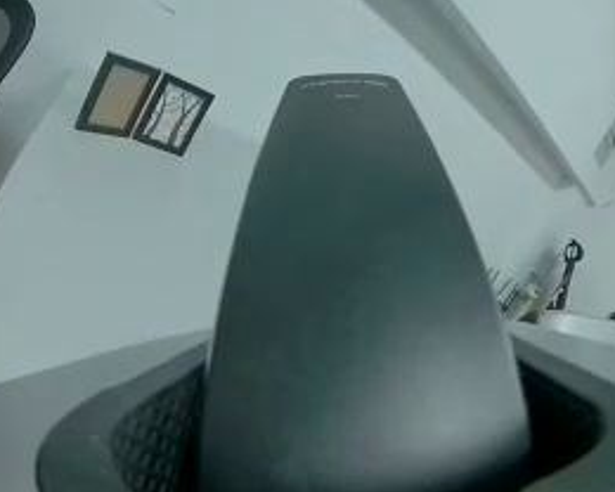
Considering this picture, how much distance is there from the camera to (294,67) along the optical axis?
3.036ft

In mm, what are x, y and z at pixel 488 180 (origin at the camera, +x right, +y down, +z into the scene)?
(910, -305, 1629)

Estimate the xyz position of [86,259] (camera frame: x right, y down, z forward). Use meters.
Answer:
(-0.245, 0.022, 0.379)

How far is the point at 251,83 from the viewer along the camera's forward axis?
3.017 ft

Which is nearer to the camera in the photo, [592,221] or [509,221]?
[509,221]

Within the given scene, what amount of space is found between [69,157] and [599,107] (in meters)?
2.253

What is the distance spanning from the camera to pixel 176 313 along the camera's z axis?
0.401m

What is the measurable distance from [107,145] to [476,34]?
1065mm

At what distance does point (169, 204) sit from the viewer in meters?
0.558

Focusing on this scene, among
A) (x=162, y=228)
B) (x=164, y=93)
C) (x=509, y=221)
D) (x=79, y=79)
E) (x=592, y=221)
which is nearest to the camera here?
(x=162, y=228)

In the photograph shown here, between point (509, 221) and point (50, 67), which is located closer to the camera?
point (50, 67)

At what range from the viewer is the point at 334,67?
3.159ft

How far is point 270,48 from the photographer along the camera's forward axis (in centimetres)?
86.5

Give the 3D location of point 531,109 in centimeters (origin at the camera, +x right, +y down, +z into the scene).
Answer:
(95.8, -55.6, 126.2)

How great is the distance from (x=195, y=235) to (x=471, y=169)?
1390mm

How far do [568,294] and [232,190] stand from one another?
109.23 inches

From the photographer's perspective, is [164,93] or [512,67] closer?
[164,93]

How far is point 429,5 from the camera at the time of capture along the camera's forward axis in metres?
0.903

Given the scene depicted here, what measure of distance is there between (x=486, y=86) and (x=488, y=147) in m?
0.340

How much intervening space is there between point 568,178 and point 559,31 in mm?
1282

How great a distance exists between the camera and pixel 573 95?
4.230 feet

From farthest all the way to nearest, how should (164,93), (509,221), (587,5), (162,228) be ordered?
(509,221)
(587,5)
(164,93)
(162,228)

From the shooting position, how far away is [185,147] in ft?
2.312
